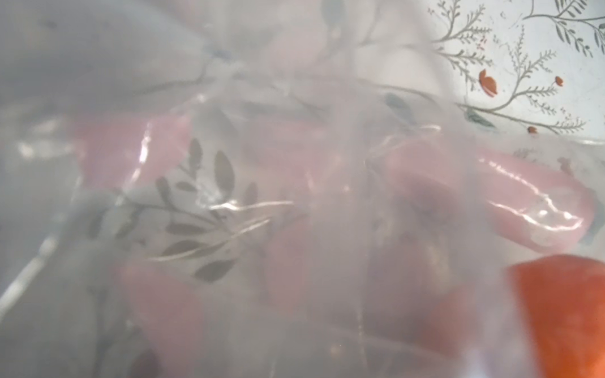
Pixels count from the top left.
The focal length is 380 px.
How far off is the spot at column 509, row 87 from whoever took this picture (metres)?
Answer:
0.161 metres, roughly.
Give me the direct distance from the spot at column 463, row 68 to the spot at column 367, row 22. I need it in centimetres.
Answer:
That's roughly 4.7 centimetres.
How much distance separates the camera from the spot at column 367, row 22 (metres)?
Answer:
Approximately 0.137 metres.
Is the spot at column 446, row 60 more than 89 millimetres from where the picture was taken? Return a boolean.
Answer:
True
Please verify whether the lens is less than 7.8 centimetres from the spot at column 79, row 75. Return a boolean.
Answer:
False
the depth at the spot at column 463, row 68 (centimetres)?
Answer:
Its depth is about 15.2 centimetres.
